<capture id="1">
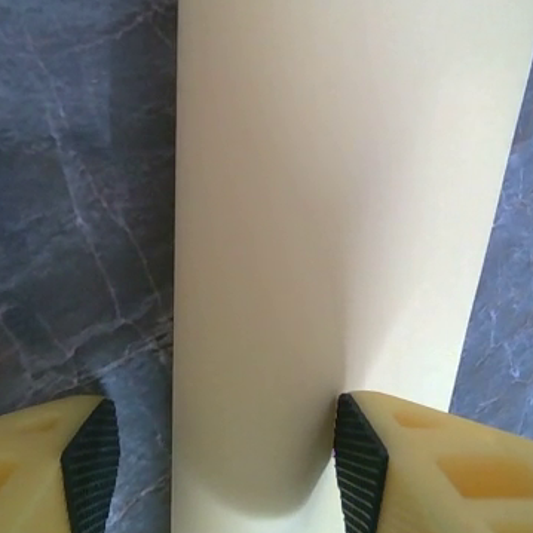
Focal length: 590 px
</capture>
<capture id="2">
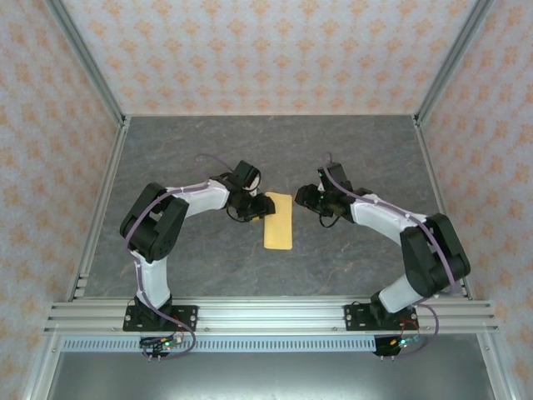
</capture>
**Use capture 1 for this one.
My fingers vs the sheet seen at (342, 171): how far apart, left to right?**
right by 2.0 centimeters

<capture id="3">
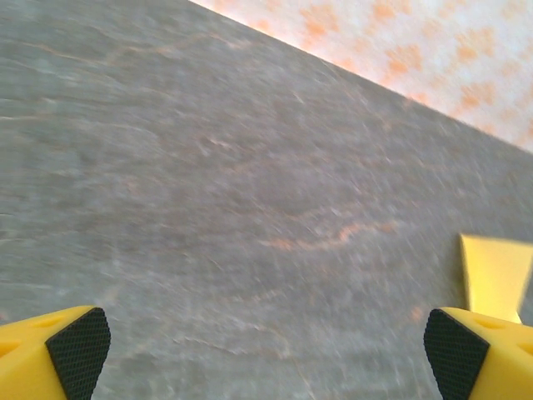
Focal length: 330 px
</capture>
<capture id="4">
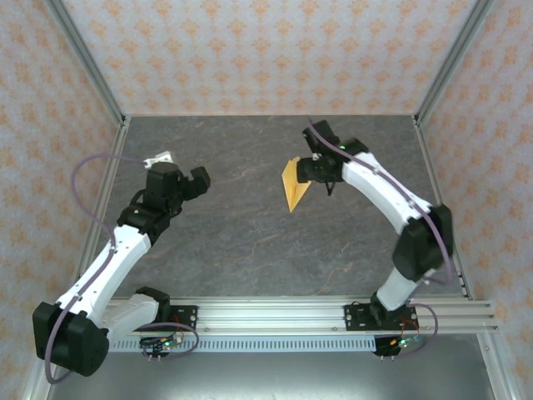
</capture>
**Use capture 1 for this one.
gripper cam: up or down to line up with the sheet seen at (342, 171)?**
up

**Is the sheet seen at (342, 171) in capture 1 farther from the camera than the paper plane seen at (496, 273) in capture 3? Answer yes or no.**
no

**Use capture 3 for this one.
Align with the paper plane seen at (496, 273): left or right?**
right

